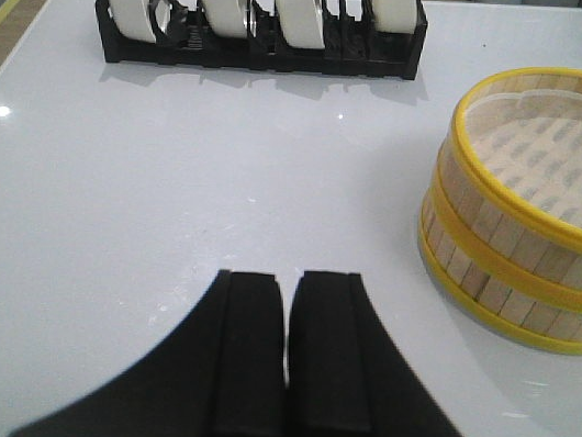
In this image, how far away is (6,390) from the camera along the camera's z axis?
394 millimetres

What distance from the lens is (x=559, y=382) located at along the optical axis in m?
0.422

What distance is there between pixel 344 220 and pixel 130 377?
0.452 m

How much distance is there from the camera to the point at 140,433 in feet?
0.219

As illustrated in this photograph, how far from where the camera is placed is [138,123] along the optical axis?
0.606m

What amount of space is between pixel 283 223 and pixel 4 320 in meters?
0.246

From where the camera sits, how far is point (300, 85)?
2.214 ft

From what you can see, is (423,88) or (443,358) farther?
(423,88)

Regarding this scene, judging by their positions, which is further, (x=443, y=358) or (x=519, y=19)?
(x=519, y=19)

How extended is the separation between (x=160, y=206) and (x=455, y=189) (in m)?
0.273

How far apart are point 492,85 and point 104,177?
380mm

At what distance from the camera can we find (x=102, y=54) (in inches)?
27.38

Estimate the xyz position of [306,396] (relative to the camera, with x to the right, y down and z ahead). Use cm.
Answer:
(0.2, 2.6, 8.1)

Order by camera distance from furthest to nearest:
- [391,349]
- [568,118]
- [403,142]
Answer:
[403,142] > [568,118] > [391,349]

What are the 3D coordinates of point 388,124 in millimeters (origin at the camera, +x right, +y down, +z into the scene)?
(114, -111, 629)

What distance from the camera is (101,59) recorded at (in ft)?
2.249

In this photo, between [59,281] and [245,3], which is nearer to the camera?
[59,281]

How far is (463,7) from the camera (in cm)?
83.5

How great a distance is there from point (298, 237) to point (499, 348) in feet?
0.630

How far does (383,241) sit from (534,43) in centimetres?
46.2

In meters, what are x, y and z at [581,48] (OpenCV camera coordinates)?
(0.416, -0.243, 0.769)

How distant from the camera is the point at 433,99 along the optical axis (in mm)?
668

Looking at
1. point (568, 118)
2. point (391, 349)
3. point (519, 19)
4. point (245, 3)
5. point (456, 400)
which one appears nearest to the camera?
point (391, 349)
